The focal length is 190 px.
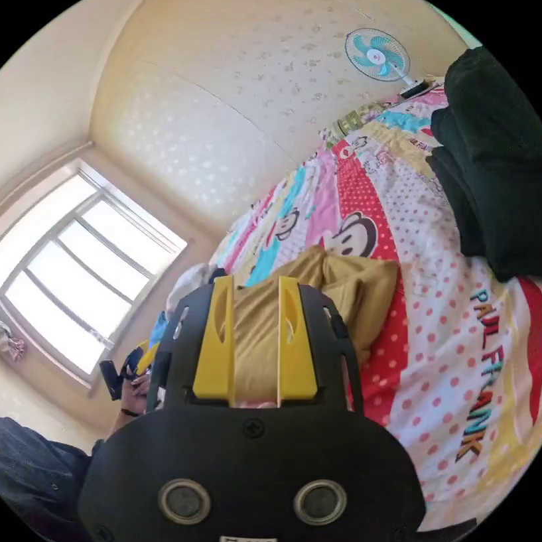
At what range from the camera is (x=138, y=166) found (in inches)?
69.75

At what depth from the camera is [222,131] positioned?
138.6 cm

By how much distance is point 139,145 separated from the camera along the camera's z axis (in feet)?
5.074

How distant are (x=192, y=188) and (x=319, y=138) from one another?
1449mm

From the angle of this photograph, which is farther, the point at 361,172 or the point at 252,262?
the point at 252,262

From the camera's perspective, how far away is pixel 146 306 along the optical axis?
1.577 metres

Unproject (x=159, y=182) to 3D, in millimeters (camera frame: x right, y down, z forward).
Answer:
(-1355, -1140, 1919)

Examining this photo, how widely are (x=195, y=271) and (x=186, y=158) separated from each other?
4.975 ft

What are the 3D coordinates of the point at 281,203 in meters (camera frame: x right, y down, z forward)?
(0.065, -0.383, 1.033)

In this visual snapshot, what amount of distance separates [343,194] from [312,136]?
1127mm

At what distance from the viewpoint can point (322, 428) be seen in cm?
4.2

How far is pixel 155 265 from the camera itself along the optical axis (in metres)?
1.979

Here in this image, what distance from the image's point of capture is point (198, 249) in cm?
218.6

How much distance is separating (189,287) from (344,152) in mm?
1057

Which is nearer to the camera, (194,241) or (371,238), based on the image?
(371,238)

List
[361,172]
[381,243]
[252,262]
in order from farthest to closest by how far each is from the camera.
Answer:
[252,262] > [361,172] > [381,243]

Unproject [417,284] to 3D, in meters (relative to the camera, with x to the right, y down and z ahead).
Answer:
(0.186, 0.014, 0.195)

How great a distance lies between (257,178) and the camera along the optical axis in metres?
1.672

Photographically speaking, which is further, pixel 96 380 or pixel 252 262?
pixel 96 380

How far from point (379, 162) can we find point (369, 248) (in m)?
0.367

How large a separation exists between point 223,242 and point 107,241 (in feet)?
4.703

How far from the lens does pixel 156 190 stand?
201.6 cm

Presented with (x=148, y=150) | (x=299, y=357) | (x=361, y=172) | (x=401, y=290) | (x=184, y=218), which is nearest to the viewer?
(x=299, y=357)
